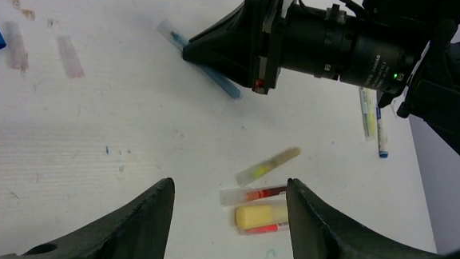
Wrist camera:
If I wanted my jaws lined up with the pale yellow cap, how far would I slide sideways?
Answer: 0.8 centimeters to the right.
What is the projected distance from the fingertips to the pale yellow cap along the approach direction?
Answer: 7.0 centimeters.
